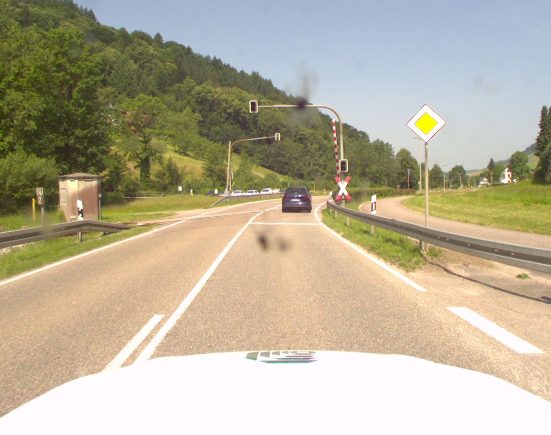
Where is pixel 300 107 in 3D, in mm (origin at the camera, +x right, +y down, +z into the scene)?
(1320, -5832, 22525)

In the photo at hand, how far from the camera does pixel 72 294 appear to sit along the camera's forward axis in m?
6.28

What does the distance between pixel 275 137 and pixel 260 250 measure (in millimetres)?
29023

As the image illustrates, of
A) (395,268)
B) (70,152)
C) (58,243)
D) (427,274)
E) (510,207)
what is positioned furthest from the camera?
(70,152)

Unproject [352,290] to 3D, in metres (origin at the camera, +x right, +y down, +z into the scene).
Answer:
(1.17, 1.08, 6.61)

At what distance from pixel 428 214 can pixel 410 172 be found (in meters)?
43.5

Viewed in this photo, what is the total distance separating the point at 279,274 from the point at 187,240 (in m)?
5.76

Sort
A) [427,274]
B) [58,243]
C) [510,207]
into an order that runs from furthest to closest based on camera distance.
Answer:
1. [510,207]
2. [58,243]
3. [427,274]

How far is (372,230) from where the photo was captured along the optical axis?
42.9 feet

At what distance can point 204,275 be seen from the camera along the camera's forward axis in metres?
7.61

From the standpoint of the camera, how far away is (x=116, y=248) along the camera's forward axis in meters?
11.0

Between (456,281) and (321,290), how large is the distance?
2.28m

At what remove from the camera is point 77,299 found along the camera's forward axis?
6.03 m

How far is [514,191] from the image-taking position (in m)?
24.5

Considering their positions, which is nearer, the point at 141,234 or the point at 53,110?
the point at 141,234

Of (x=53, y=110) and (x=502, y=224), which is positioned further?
(x=53, y=110)

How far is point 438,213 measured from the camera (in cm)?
1944

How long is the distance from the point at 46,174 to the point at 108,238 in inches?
901

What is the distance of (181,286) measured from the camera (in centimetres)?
681

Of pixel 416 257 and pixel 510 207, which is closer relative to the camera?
pixel 416 257

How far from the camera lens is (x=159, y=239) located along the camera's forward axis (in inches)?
512

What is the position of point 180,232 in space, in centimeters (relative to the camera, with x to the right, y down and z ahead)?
(-338, 50, 1527)

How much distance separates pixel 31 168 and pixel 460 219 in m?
28.6
